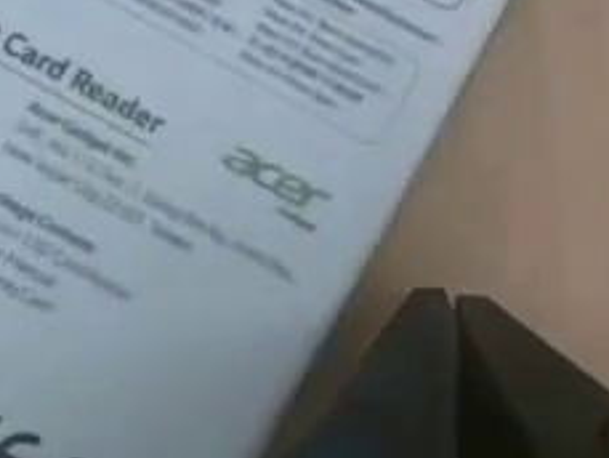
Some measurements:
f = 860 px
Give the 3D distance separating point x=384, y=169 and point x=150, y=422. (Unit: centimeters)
Just about 4.1 cm.
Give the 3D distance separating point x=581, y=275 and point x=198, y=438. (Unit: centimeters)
Just about 5.2 cm.
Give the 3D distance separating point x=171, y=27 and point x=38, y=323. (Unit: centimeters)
Just about 3.9 cm.
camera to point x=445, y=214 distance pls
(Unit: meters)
It's roughly 0.110 m from the lens.
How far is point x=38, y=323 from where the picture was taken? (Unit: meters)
I'd estimate 0.105 m.
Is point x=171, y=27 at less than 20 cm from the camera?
Yes.
